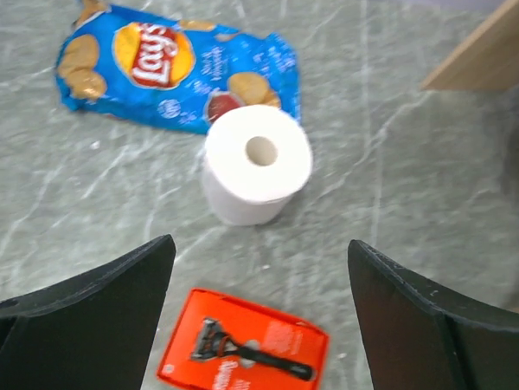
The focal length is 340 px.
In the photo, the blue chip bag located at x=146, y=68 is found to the left of the gripper.
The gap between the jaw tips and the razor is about 261 mm.
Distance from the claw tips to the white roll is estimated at 231 mm.
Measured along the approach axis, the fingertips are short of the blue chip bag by 312 mm.
